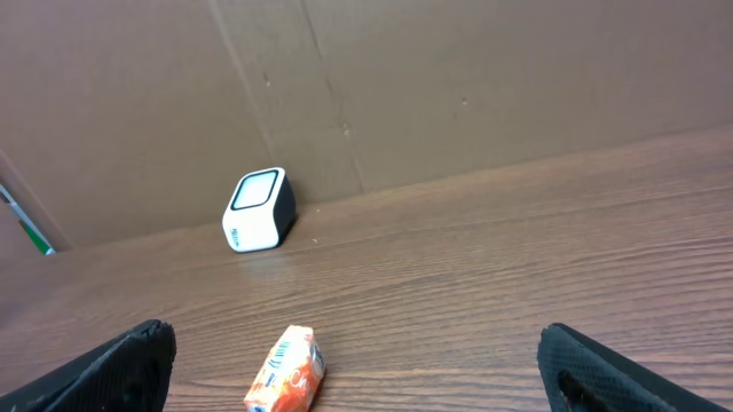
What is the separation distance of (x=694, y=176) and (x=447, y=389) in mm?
394

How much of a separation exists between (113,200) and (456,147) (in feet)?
2.36

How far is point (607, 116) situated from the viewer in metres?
0.54

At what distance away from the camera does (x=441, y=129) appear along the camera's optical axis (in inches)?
23.25

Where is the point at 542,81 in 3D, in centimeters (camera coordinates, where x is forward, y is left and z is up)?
(53.2, -25.8, 17.7)

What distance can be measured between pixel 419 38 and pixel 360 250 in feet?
1.03

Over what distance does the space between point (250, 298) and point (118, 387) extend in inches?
16.30

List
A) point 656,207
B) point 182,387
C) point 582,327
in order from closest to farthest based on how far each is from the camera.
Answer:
point 582,327
point 182,387
point 656,207

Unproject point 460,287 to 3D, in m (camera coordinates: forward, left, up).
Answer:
(0.376, -0.099, -0.084)

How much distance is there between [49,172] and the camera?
2.592 feet

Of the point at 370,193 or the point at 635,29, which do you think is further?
the point at 370,193

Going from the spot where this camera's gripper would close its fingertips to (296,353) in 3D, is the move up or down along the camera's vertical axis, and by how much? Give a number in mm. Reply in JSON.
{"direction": "down", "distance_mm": 83}

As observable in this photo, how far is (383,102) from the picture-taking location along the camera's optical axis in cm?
58.8

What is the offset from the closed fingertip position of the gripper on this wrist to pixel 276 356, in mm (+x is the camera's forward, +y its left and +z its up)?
(199, 69, -86)

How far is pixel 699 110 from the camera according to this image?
1.681 ft

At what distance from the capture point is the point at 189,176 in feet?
2.38

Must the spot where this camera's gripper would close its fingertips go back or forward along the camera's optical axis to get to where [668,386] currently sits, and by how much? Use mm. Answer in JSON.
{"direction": "back", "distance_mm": 32}

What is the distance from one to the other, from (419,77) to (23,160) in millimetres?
850

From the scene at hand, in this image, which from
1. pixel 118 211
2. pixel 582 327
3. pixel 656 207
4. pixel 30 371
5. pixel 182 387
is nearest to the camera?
pixel 582 327

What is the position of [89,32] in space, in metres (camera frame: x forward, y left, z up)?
(0.624, 0.463, 0.292)

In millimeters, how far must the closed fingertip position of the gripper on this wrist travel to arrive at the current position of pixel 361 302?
313

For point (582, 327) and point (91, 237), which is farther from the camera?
point (91, 237)

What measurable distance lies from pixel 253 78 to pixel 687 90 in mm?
634

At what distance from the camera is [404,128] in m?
0.60

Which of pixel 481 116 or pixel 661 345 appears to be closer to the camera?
pixel 661 345

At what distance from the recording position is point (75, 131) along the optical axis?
0.73 m

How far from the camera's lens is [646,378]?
0.07 meters
